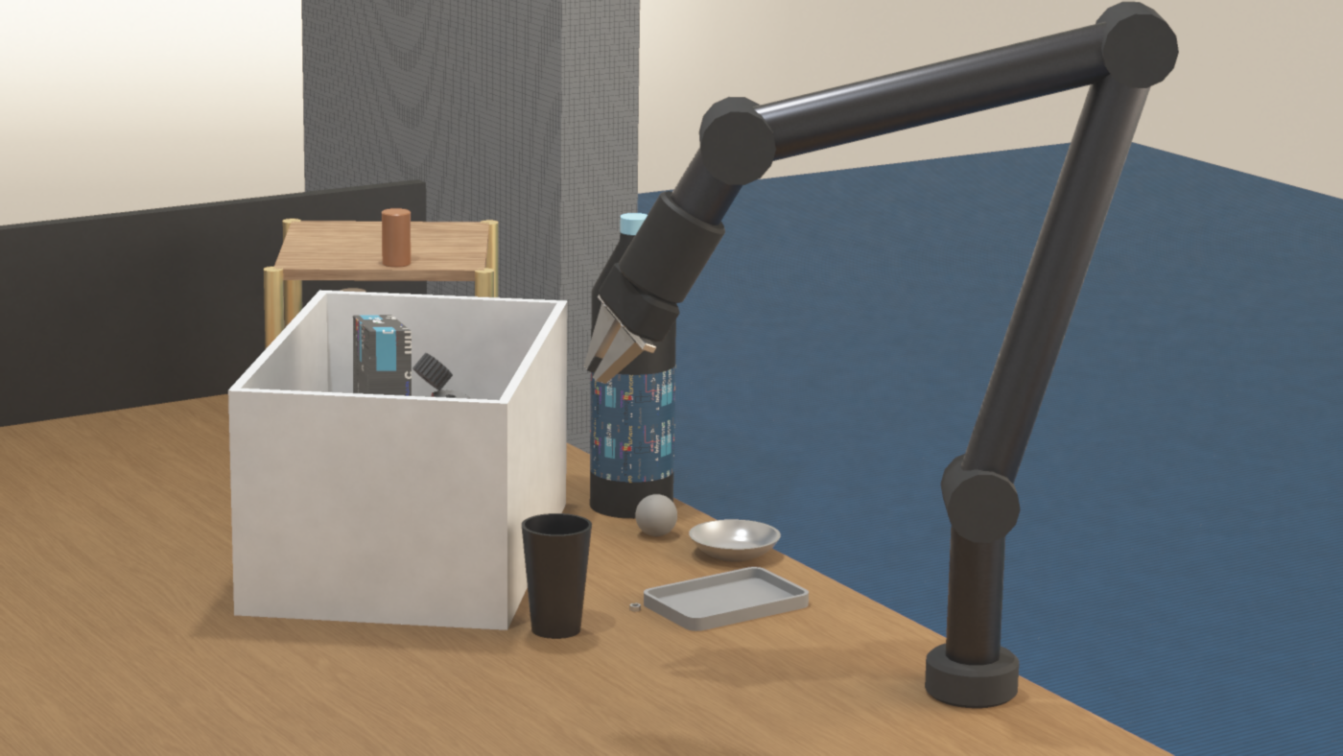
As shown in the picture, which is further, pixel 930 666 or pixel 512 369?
pixel 512 369

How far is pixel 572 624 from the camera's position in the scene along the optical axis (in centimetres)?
280.2

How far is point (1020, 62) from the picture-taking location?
251.1 centimetres

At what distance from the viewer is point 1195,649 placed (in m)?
5.04

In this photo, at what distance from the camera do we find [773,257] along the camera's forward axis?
766.8 cm

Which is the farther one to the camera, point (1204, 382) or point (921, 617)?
point (1204, 382)

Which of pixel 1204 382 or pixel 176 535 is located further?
pixel 1204 382

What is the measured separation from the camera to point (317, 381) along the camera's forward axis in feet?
10.23

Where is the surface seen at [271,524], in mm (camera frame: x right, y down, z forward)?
(-372, 136, 2819)

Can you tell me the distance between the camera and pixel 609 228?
4.37m

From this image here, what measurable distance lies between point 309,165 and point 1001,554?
259.6 centimetres

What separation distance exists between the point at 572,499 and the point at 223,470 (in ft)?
1.27

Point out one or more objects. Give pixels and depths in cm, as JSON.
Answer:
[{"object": "ball", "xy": [656, 515], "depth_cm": 306.3}, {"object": "cup", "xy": [556, 572], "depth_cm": 277.7}]

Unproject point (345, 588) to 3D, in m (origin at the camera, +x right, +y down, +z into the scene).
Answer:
(-0.304, 0.197, 2.828)

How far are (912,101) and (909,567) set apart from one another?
2966 millimetres

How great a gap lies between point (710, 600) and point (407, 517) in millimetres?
309

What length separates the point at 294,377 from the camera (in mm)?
3016

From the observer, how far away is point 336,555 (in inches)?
111.03
